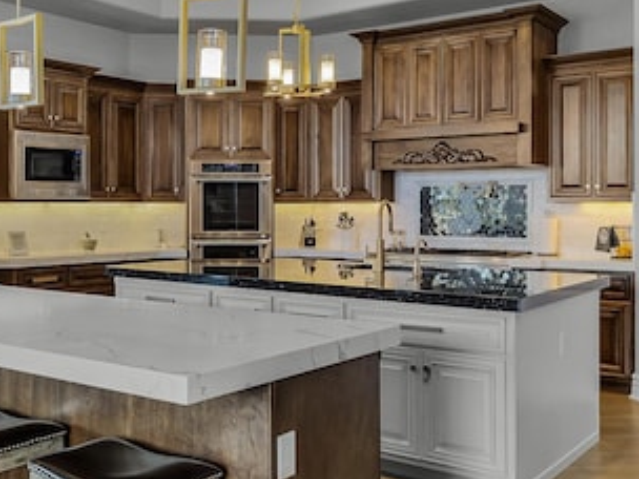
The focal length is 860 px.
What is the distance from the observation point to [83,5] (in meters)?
7.04

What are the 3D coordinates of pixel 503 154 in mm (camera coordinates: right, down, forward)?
(1395, -654, 6727)

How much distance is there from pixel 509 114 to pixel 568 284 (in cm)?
276

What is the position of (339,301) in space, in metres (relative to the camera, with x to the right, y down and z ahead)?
(0.09, 0.29, 4.06)

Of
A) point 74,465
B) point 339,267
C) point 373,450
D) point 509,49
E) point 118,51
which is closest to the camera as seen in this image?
point 74,465

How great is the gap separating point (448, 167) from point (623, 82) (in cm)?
141

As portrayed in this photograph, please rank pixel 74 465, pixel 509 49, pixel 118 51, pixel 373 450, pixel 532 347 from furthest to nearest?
pixel 118 51 > pixel 509 49 > pixel 532 347 > pixel 373 450 > pixel 74 465

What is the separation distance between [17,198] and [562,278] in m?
3.99

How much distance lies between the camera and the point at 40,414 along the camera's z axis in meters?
2.87

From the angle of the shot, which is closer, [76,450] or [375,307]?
[76,450]

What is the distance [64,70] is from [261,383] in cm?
520

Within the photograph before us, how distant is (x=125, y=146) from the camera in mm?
7573

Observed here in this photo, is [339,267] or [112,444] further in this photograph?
[339,267]

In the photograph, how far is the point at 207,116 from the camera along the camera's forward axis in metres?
7.74

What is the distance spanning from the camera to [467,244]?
7.45 m

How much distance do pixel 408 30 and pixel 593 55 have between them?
4.73 ft

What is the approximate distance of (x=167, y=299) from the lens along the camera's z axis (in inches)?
185

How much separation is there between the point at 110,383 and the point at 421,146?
17.6 ft

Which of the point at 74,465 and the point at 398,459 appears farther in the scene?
the point at 398,459

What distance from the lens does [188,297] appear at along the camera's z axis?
463 cm

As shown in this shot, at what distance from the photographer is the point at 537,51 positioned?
661 centimetres

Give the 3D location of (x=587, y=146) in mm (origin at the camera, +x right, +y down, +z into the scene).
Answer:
(1981, -700, 6602)

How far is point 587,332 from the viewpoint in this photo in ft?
14.9
